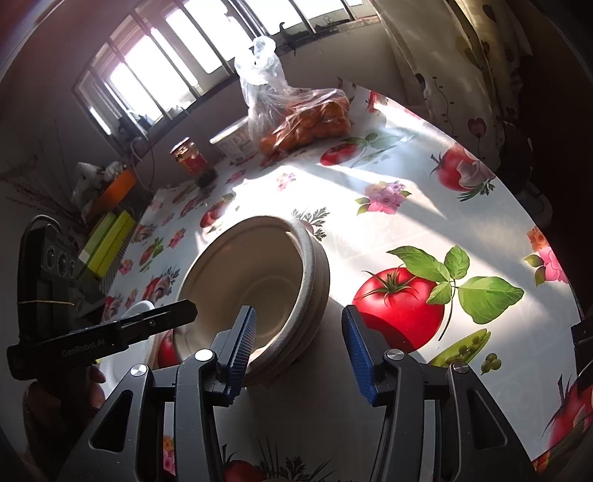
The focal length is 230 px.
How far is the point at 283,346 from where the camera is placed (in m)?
0.107

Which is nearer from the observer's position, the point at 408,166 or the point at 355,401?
the point at 355,401

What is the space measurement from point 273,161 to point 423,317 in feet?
1.275

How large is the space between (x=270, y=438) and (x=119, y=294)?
21.08 inches

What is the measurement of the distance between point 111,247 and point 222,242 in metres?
0.690

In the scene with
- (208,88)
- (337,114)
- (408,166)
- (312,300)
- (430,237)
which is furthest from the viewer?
(208,88)

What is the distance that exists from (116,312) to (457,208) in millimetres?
632

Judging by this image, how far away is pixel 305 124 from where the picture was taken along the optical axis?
0.366 m

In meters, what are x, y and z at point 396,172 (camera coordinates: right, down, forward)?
(0.115, -0.090, 0.232)

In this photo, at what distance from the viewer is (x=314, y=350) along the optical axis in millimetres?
157

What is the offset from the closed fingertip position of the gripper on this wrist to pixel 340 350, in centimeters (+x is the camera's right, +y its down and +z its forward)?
(3.0, 3.2, 1.7)

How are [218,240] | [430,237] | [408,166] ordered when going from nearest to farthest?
1. [430,237]
2. [218,240]
3. [408,166]

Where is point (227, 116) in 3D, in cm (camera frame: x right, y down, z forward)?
(-22.4, -44.1, 62.7)

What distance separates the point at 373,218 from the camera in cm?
20.8

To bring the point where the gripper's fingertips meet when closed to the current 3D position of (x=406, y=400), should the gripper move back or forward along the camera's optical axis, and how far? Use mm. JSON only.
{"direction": "back", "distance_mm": 78}

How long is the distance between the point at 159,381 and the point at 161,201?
77.7cm

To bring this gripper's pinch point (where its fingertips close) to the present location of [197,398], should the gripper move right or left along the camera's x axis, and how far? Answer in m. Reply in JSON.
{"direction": "left", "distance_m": 0.031}

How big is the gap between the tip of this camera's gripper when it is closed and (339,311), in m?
0.050

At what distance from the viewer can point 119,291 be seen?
45.5 centimetres

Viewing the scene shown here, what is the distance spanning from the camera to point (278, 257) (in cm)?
18.3

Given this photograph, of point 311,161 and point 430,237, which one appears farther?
point 311,161

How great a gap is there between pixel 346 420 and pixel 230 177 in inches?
20.00

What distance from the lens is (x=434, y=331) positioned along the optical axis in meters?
0.122

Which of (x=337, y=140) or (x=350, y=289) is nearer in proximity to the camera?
(x=350, y=289)

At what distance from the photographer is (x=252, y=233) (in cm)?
18.6

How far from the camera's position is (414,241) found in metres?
0.170

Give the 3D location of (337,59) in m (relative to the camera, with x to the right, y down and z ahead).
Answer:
(0.122, -0.561, 0.479)
